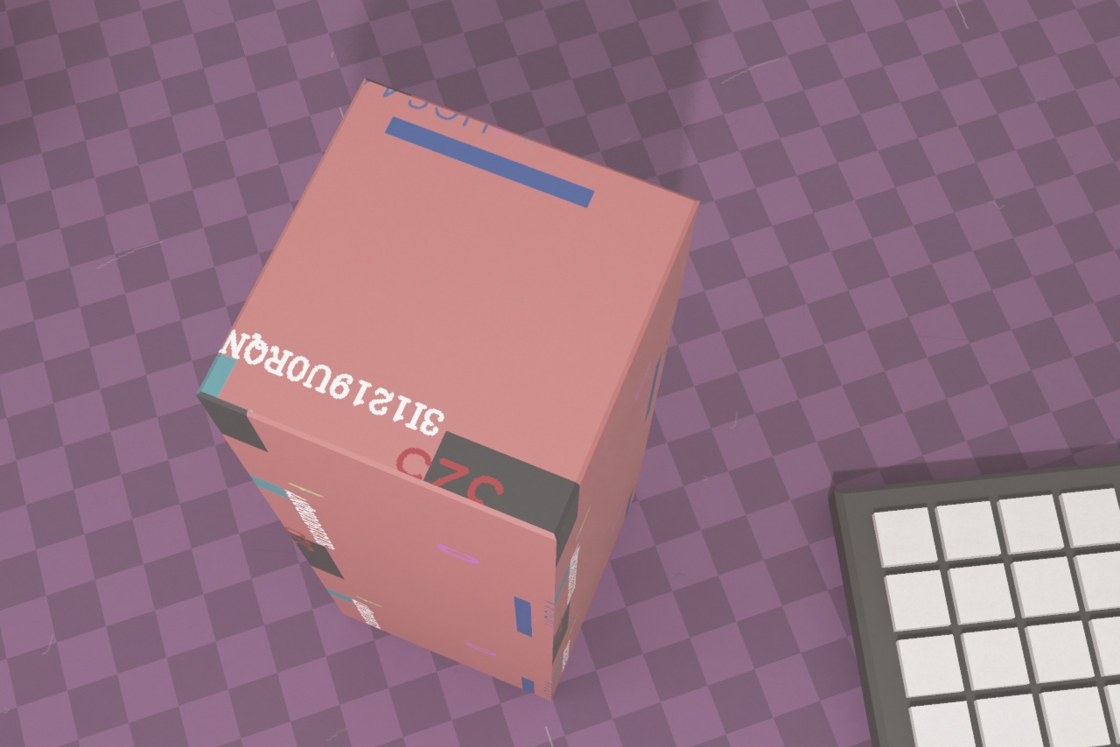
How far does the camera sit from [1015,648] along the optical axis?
0.414 meters

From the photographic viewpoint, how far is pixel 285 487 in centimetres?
29.1

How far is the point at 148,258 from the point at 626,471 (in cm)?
20.1

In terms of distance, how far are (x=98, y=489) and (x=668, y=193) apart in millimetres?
254

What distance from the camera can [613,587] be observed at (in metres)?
0.436

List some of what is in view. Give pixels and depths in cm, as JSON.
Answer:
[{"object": "box", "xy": [456, 377], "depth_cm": 25.0}]

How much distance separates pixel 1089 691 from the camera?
1.345 ft

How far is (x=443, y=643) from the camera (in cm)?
40.4

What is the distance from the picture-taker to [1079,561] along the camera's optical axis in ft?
1.389

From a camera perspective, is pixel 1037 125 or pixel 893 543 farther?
pixel 1037 125

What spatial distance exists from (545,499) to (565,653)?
0.172 metres

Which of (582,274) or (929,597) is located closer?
(582,274)

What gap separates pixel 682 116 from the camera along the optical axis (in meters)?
0.494

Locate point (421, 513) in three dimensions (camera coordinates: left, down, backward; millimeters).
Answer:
(25, 25, -263)

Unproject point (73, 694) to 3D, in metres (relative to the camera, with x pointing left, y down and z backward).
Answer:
(0.143, 0.095, -0.423)

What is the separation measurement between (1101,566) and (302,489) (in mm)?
253

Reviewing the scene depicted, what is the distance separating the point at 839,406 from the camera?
457mm

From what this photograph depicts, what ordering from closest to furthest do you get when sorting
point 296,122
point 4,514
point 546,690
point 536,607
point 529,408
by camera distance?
point 529,408 < point 536,607 < point 546,690 < point 4,514 < point 296,122
